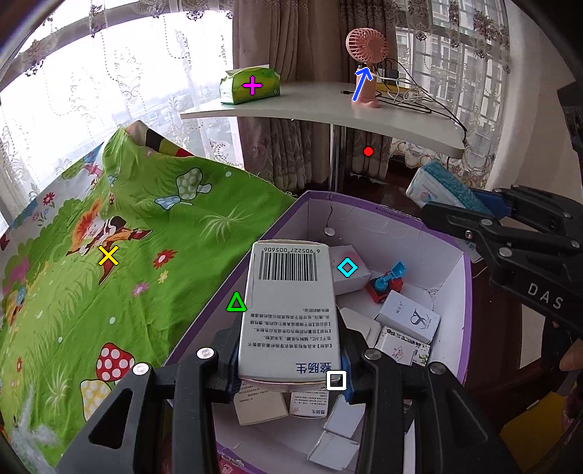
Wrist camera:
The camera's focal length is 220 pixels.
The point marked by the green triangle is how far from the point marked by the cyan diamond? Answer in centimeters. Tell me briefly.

Approximately 15.9 centimeters.

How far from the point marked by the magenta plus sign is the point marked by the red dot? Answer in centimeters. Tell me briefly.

roughly 104.4 centimeters

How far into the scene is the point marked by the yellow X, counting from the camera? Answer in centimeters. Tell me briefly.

Looks like 27.8 centimeters.

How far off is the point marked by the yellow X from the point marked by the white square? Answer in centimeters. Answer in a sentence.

The distance is about 37.0 centimeters.

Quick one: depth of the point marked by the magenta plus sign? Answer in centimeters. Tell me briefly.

42.4 centimeters or so.

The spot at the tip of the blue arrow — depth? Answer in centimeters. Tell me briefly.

Roughly 32.4 centimeters.

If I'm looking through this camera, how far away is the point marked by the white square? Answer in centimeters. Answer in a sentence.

Its depth is about 7.4 centimeters.

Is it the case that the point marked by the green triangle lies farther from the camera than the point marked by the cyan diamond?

No

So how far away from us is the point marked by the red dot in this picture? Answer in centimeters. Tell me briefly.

Roughly 124.7 centimeters from the viewpoint.

